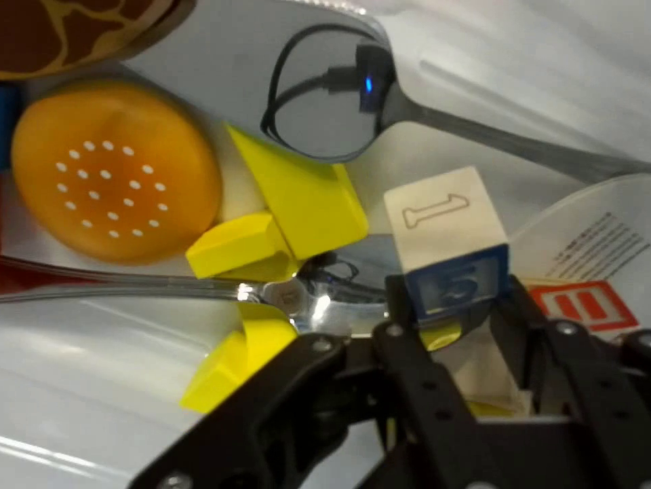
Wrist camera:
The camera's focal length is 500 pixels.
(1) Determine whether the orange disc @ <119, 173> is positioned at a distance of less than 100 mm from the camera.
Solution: No.
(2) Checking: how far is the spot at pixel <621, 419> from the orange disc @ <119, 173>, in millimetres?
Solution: Just about 166 mm.
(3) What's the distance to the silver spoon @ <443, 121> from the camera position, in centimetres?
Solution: That's 18.0 cm.
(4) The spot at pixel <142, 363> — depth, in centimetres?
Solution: Its depth is about 23.9 cm.
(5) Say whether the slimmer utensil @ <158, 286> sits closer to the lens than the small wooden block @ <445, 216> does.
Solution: No.
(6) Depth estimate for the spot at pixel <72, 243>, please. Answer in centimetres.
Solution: Looks like 19.6 cm.
